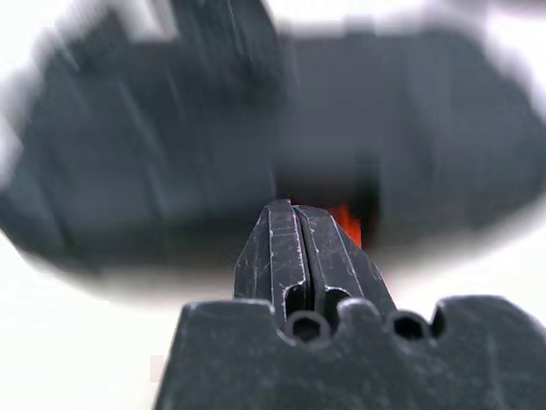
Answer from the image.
[INFO] point 406,96 depth estimate: 13.6 centimetres
[INFO] sensor-to-point 159,18 distance: 13.2 centimetres
[INFO] d(point 159,18, point 257,173): 7.8 centimetres
